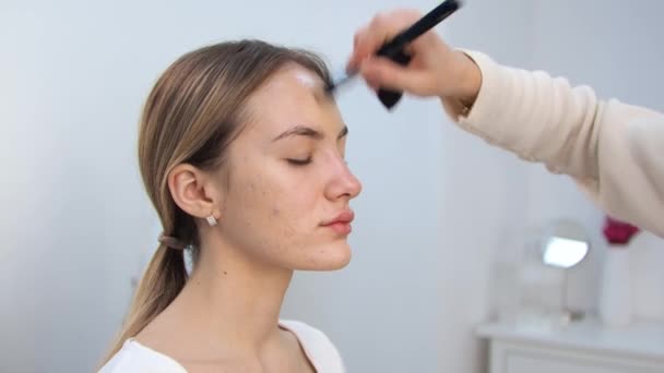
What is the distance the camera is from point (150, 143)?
0.95 metres

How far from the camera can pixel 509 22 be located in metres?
1.99

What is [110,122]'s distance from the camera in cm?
204

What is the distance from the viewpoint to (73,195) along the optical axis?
79.4 inches

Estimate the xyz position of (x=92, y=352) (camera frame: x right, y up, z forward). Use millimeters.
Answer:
(-712, -494, 2094)

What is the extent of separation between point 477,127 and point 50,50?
5.00ft

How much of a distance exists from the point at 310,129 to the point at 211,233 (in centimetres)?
20

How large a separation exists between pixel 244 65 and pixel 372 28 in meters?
0.22

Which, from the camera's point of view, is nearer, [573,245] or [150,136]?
[150,136]

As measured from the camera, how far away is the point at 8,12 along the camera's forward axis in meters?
1.97

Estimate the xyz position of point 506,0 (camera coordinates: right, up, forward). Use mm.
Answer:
(482, 515, 1952)

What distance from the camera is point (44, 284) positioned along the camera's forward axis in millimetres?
2027

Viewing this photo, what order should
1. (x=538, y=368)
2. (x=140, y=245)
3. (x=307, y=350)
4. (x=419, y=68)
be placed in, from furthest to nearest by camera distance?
(x=140, y=245)
(x=538, y=368)
(x=307, y=350)
(x=419, y=68)

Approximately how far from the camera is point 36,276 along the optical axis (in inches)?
79.3

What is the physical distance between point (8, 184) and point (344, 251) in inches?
56.9

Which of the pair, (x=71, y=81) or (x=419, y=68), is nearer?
(x=419, y=68)

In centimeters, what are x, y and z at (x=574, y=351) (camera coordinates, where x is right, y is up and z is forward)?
(59, -40, 170)

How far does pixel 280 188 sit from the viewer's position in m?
0.89

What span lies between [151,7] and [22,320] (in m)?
0.97

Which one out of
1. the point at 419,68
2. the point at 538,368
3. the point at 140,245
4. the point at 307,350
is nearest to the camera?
the point at 419,68

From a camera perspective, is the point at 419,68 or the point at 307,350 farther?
the point at 307,350

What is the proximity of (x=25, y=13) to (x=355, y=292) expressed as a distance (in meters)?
1.21

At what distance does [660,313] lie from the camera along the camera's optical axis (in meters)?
2.00
